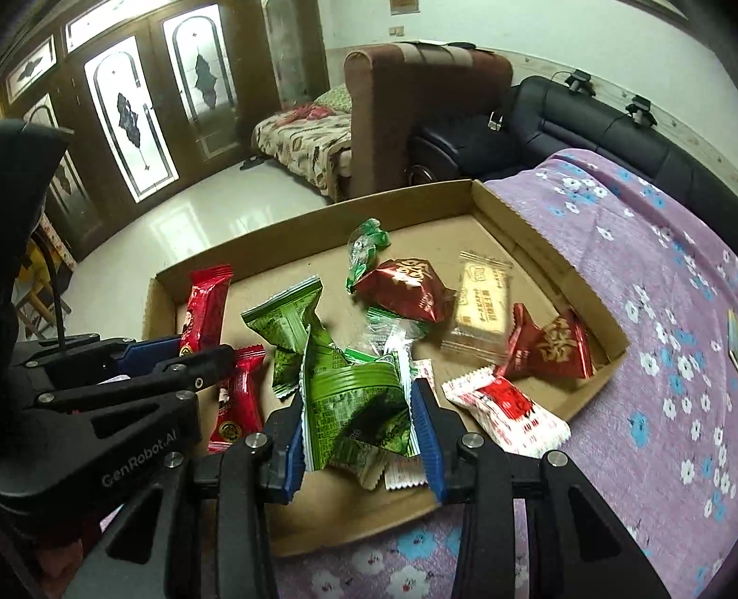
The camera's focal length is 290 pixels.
**depth of point <207, 293>
Answer in centimetres.**
The range from the camera to point <207, 293> is 14.7 centimetres.

**What's the z-distance of point <414, 478> from the camera? Answer in centimetres.**
From the look of it, point <414, 478> is 12.7 centimetres from the camera.

**Find the distance between point <396, 250> and the camera. Answer in centimetres.**
The camera's distance to point <396, 250> comes out to 23.7 centimetres.

**Find the real distance, not the image one, between point <207, 293> and point <414, 478>. Answer in centimetres.**
In the real scene, point <207, 293> and point <414, 478> are separated by 15.1 centimetres, point to point.

**Measure how far point <329, 188> and point <391, 490> are from each other. Answer in centimetres.**
The 3D distance between point <329, 188> and point <391, 490> comes to 158.4 centimetres.

**Compare point <319, 120> with point <329, 188>: which one is closer to the camera?**
Checking point <319, 120> against point <329, 188>, the one with less depth is point <329, 188>.

